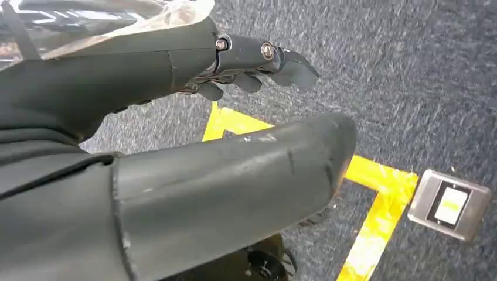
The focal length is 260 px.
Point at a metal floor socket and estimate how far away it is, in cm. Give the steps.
Pixel: (450, 200)
Edges: (439, 231), (459, 179)
Span in pixels = sqrt((459 - 439)^2 + (231 - 179)^2) = 56 px
True span ≈ 12.3 cm
Distance from the camera = focal length * true span / span in pixels = 260 * 12.3 / 56 = 57.1 cm
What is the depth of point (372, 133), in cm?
61.9
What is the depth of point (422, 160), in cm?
57.7
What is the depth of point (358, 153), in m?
0.630
